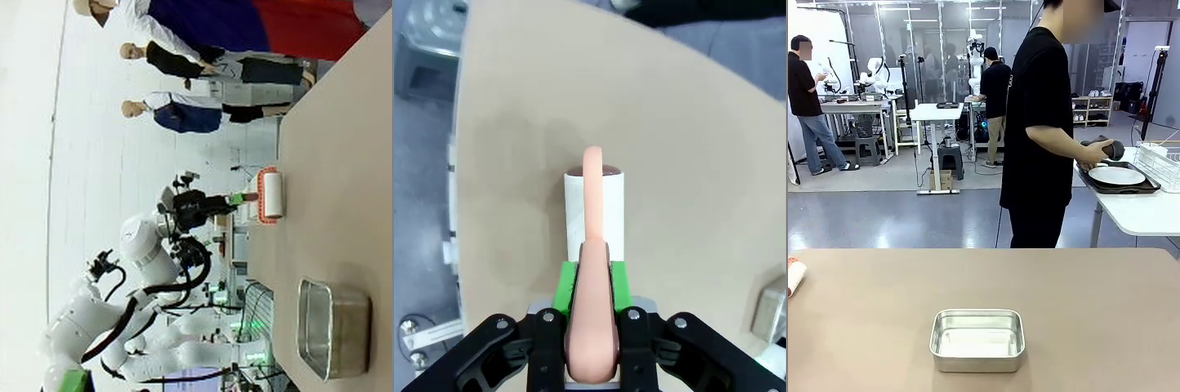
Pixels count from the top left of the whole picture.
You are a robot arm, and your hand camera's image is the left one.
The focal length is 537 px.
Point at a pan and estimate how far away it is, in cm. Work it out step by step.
Location: (335, 329)
Opposite edges: (335, 283), (335, 379)
Span in pixels = 379 - 283 = 96 px
Actual span: about 12.3 cm
Depth = focal length * actual span / span in pixels = 537 * 12.3 / 96 = 68.8 cm
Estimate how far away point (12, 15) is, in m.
4.309
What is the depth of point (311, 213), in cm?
98.6
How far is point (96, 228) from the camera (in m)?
4.504
